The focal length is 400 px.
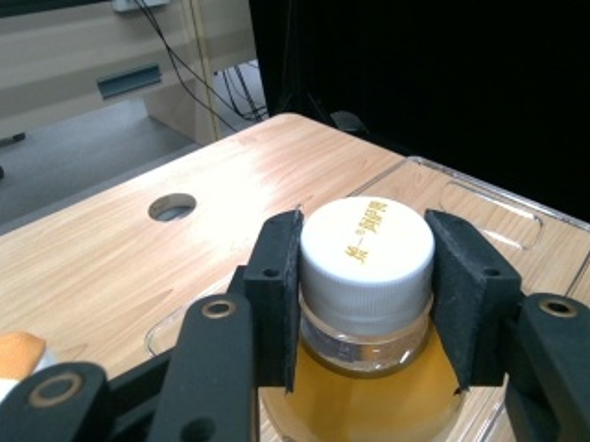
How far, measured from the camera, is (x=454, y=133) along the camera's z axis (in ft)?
4.250

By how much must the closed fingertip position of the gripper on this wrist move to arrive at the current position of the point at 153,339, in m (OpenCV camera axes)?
(-0.122, 0.082, 0.191)

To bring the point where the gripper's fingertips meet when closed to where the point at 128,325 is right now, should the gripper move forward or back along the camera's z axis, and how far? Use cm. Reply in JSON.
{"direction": "forward", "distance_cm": 20.4}

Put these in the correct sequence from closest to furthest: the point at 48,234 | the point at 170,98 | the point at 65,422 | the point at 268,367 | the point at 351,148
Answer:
the point at 65,422
the point at 268,367
the point at 48,234
the point at 351,148
the point at 170,98

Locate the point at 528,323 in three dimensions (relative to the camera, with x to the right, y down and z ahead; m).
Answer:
(0.038, 0.017, 0.062)

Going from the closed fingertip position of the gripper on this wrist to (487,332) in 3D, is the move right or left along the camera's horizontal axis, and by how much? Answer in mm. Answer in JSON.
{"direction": "right", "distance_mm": 17}

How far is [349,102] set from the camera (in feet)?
5.145

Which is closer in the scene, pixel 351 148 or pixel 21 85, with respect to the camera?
pixel 351 148

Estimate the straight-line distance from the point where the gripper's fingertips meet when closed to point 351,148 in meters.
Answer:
0.417

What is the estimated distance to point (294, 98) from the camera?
4.756 ft

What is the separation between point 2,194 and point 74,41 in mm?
684

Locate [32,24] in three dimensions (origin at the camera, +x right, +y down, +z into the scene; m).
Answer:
(-0.712, -0.534, 1.121)

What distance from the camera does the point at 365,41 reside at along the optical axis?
1371mm

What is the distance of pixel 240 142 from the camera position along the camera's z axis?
21.14 inches

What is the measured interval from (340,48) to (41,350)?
58.40 inches

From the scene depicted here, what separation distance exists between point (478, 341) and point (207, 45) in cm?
161.2

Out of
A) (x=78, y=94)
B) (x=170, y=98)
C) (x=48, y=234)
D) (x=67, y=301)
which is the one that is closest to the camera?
(x=67, y=301)

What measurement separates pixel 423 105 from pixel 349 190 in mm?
1032

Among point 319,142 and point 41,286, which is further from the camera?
point 319,142

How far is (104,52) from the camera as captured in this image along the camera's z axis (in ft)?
4.158

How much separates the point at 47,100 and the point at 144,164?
460 millimetres

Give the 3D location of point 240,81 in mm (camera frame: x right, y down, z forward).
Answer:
(-233, -604, 1745)

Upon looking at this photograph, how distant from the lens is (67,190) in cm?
153.0

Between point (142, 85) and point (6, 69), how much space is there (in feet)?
1.251

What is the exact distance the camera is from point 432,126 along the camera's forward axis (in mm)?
1342

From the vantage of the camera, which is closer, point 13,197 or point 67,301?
point 67,301

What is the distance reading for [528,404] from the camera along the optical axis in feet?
0.201
